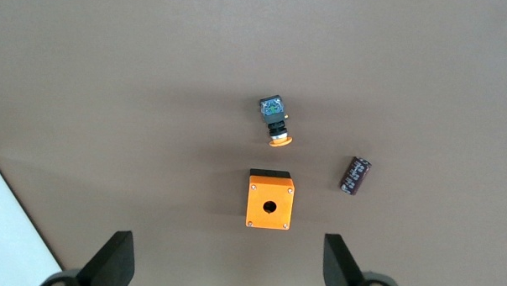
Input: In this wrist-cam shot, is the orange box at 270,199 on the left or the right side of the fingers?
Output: right
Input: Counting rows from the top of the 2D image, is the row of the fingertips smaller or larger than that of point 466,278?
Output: smaller
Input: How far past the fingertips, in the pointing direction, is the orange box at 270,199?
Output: 13.6 inches
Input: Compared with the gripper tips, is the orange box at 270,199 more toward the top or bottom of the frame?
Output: top
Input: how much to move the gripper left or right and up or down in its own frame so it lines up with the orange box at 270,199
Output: right 1.7 inches and down 4.1 inches
